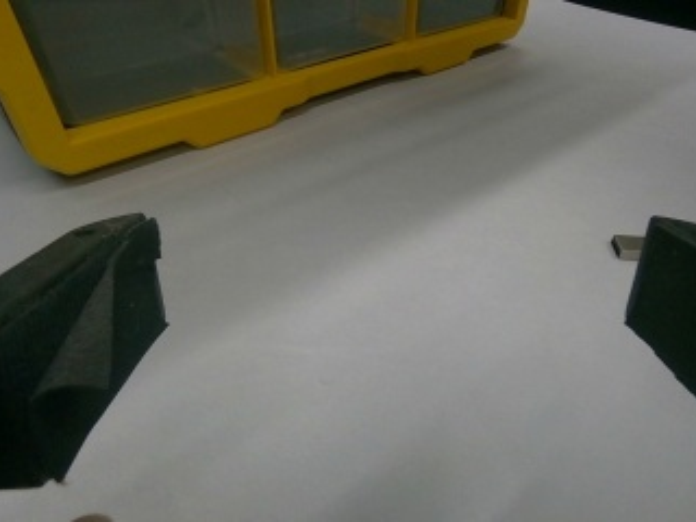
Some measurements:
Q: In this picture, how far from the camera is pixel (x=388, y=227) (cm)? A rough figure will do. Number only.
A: 22
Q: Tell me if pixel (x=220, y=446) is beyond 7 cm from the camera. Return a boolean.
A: True
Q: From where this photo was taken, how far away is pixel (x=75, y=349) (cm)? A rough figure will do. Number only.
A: 7
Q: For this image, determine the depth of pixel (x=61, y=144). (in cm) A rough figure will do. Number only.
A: 23
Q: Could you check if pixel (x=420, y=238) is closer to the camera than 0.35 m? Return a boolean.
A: True
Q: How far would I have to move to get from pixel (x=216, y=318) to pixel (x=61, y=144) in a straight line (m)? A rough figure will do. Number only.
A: 0.12
